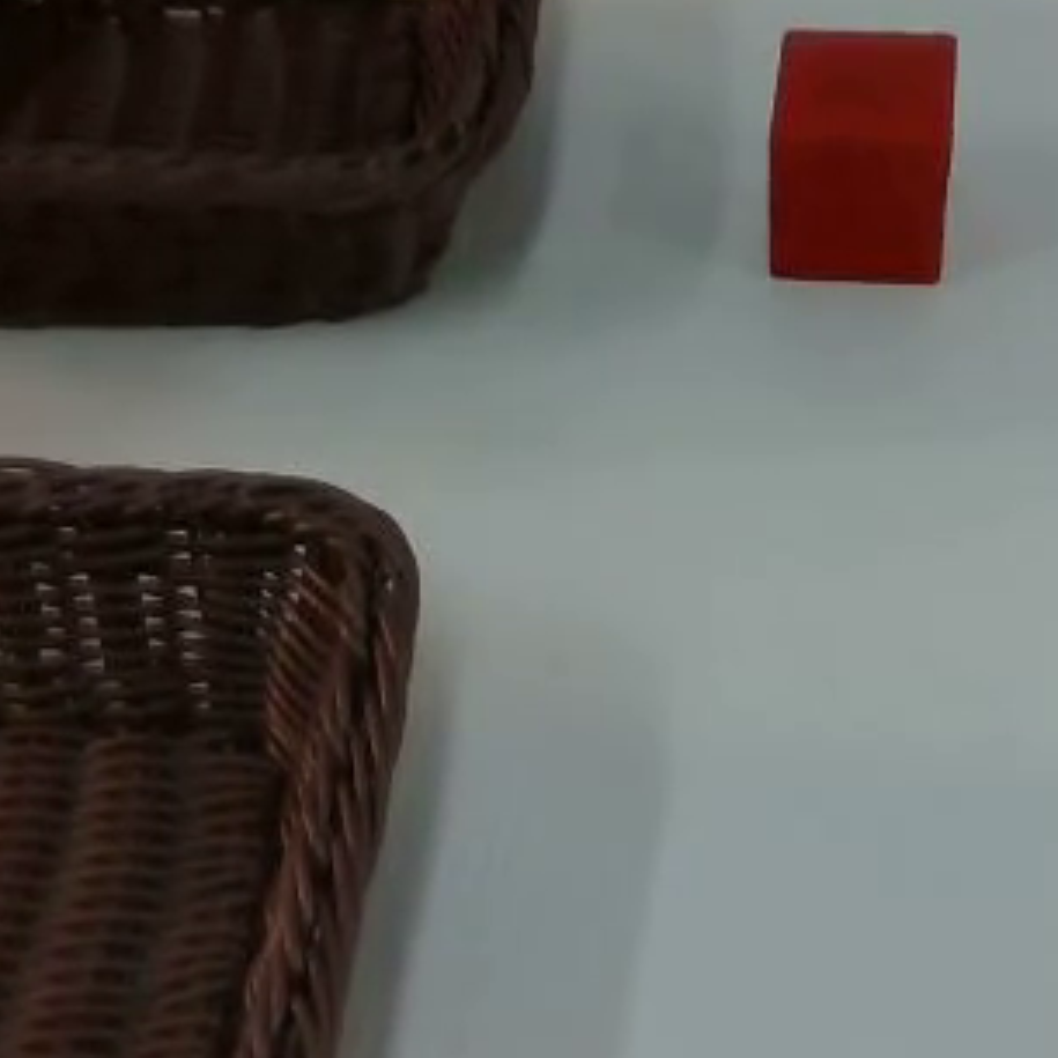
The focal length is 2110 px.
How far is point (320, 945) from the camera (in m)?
0.386
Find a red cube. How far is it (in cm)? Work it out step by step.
Pixel: (868, 98)
Opposite edges: (856, 278), (867, 36)
Size in pixels = sqrt((867 - 856)**2 + (278 - 36)**2) = 242 px
Real size ~ 6.5 cm
Depth = focal length * real size / size in pixels = 2110 * 6.5 / 242 = 56.7 cm
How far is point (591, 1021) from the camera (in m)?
0.446
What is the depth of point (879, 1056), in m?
0.438
